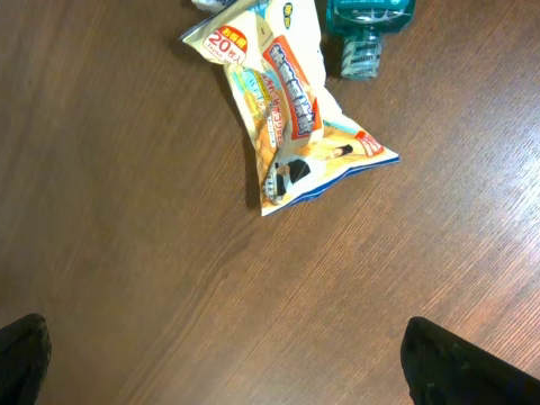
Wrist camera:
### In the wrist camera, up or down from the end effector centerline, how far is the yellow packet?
Up: 0.068 metres.

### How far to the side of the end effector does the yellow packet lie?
Right: 0.027 metres.

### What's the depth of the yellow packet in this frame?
0.305 metres.

